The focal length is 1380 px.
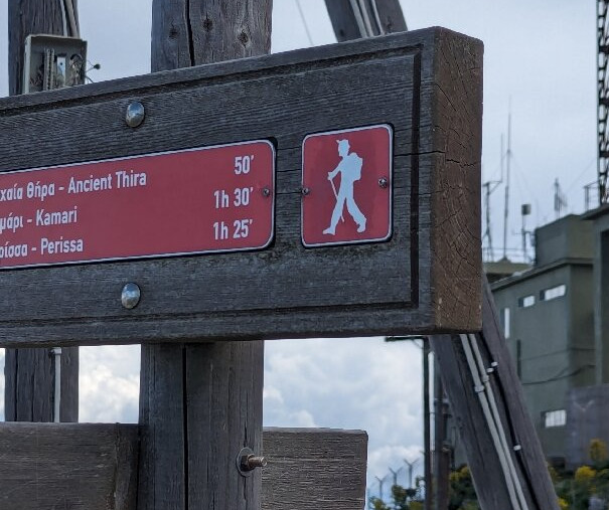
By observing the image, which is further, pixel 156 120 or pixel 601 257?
pixel 601 257

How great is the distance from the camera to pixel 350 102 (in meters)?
2.07

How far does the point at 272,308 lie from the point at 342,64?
0.39m

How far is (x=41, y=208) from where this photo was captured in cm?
238

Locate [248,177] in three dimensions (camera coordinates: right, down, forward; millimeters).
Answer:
(-88, -121, 2154)

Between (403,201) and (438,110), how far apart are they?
146 mm

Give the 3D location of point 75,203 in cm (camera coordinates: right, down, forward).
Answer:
(-39, -9, 234)

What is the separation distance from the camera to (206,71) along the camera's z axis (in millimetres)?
2271

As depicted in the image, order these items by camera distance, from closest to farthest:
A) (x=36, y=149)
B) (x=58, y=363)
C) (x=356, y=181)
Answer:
(x=356, y=181) → (x=36, y=149) → (x=58, y=363)

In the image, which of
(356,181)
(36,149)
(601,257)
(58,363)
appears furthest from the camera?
(601,257)

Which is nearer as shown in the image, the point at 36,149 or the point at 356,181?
the point at 356,181

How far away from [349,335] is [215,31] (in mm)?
745

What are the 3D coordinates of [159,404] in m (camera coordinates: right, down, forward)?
(-0.25, 0.26, 2.36)

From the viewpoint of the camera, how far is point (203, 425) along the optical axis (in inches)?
92.1

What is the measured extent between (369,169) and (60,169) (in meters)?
0.62

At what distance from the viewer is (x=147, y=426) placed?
2.36 m

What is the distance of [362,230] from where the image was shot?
6.64 ft

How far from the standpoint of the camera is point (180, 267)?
7.25 feet

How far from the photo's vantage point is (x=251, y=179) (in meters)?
2.15

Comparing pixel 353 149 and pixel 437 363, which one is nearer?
pixel 353 149

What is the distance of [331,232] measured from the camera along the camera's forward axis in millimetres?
2057

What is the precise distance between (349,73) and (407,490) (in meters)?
32.5

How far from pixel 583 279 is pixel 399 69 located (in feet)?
99.5
